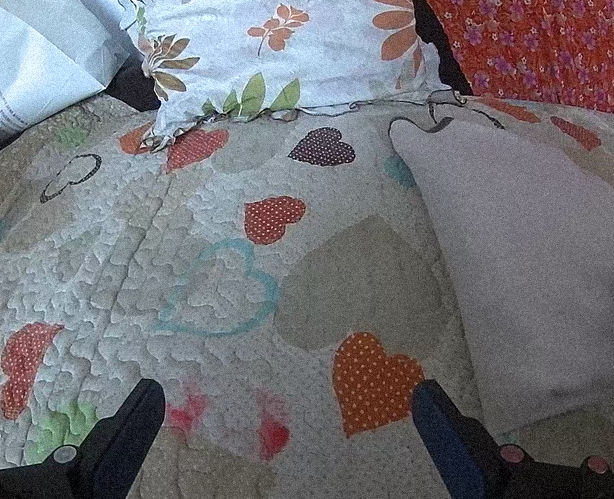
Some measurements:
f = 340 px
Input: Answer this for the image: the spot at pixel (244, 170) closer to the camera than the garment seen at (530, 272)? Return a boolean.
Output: false
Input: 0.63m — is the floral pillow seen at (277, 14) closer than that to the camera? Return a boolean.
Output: true
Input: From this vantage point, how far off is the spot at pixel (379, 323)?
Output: 0.202m
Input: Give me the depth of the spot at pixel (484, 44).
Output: 0.429m
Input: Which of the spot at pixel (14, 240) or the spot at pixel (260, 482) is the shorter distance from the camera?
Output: the spot at pixel (260, 482)
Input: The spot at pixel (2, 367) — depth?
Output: 0.186m
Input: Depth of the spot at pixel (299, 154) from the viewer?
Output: 0.357m
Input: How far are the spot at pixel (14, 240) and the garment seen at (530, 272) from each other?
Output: 0.511m
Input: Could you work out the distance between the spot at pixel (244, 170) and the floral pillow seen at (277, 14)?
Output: 0.234m
